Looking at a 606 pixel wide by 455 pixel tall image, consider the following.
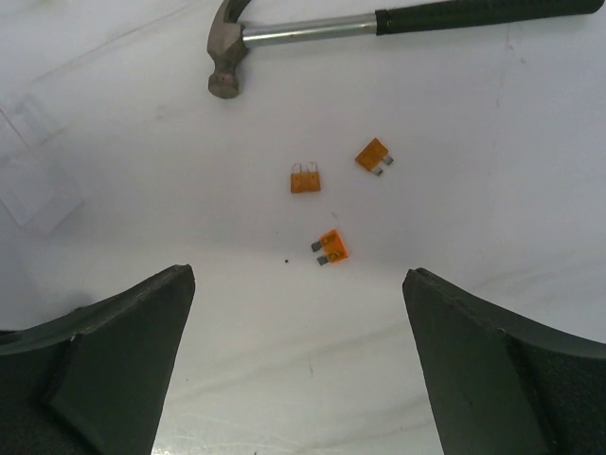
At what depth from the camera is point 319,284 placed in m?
0.228

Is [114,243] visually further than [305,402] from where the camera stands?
Yes

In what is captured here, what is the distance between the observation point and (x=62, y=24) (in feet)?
0.917

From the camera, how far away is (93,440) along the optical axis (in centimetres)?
8.1

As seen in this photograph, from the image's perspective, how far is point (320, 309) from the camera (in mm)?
225

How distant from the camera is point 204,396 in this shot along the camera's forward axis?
226mm

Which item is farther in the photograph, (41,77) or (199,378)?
(41,77)

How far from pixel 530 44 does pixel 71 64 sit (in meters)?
0.319

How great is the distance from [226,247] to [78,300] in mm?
108

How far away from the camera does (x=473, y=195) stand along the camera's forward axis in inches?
8.84

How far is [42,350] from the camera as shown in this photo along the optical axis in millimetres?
66

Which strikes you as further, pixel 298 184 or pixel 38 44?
pixel 38 44

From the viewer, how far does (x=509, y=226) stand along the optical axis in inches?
8.63

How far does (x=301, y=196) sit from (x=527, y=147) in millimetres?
142

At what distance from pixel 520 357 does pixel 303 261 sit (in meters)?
0.165

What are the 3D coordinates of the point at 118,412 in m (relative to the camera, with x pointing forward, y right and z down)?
(0.091, -0.046, 0.045)

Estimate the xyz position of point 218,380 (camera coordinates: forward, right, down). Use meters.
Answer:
(0.226, -0.054, 0.092)
